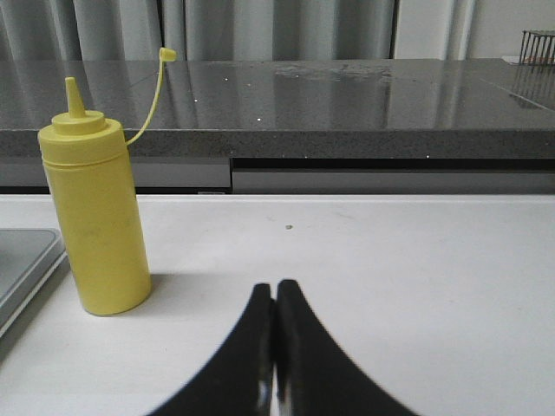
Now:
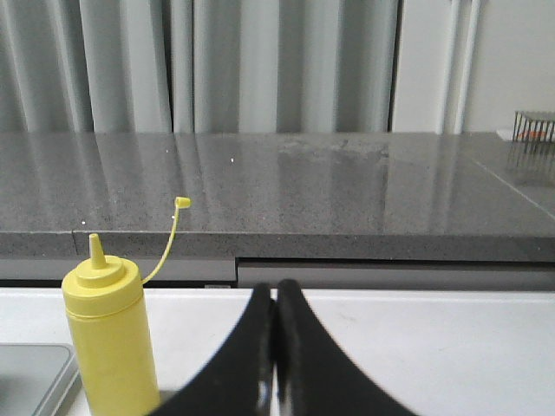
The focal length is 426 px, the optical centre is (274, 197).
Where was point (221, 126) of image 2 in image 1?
[214, 55]
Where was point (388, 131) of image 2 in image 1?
[389, 58]
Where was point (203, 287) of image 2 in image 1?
[196, 193]
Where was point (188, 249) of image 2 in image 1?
[179, 148]
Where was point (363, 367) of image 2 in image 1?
[361, 254]
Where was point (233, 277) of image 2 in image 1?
[228, 184]
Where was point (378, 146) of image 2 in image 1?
[379, 68]
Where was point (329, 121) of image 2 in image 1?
[329, 51]
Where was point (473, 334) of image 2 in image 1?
[475, 227]
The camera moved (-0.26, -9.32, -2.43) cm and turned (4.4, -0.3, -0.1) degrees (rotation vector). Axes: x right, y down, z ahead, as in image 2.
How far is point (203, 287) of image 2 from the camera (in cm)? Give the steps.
Match in image 1: (196, 193)
Lens distortion: small
Without the rotation = (196, 193) rotated by (-4.4, 0.3, 0.1) degrees = (198, 226)
Shift in y = 226 - 287 = -61 px
Pixels from centre = 226 - 197 = 29 px
Depth = (focal length * move down - pixels from centre * move ahead) / shift = (426 * (-9.32) - 29 * (-2.43)) / (-61) = (-3970.32 - (-70.47)) / (-61) = -3899.85 / (-61) = 63.9 cm
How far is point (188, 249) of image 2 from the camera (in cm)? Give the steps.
Match in image 1: (179, 148)
Lens distortion: small
Without the rotation = (179, 148) rotated by (-4.4, 0.3, 0.1) degrees = (182, 181)
Shift in y = 181 - 249 = -68 px
Pixels from centre = 181 - 197 = -16 px
Depth = (focal length * move down - pixels from centre * move ahead) / shift = (426 * (-9.32) - (-16) * (-2.43)) / (-68) = (-3970.32 - 38.88) / (-68) = -4009.2 / (-68) = 59.0 cm
